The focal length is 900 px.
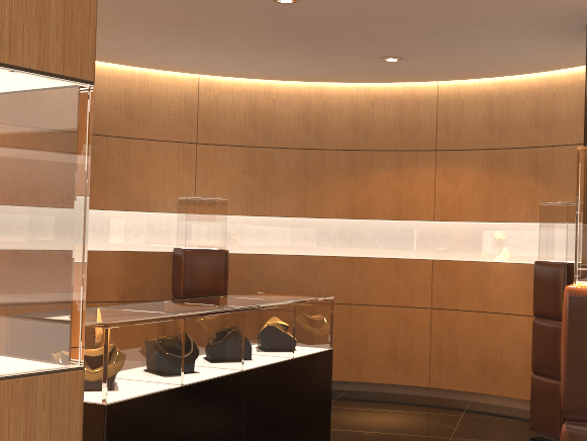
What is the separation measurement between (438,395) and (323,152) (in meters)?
2.88

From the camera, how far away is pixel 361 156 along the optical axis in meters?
9.66

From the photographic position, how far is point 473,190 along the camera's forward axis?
9128mm

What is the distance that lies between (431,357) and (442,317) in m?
0.44

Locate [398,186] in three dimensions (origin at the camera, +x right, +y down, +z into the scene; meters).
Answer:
(1.12, -0.36, 9.53)

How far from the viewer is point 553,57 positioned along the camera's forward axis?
25.6 ft

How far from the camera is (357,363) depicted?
379 inches

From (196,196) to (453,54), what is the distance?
322 cm

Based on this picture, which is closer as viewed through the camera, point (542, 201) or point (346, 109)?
point (542, 201)

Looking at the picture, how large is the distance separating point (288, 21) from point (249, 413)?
3.16m

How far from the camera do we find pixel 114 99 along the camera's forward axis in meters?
9.24

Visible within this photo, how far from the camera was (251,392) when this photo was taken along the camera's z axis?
5366 millimetres

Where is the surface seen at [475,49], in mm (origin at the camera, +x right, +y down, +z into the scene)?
(1569, -1480, 7639)

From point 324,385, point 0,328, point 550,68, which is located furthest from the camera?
point 550,68

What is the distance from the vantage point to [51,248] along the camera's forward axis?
126 cm

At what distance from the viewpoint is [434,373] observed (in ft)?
30.5

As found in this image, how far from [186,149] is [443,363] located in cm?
351

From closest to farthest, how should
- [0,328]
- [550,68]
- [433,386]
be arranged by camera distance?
[0,328] → [550,68] → [433,386]

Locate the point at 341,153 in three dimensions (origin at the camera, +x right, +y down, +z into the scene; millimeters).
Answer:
(528, -728, 9708)

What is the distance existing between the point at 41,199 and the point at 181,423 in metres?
3.65

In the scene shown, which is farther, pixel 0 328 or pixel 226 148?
pixel 226 148

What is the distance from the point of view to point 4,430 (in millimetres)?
1199

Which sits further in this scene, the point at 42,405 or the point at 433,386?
the point at 433,386
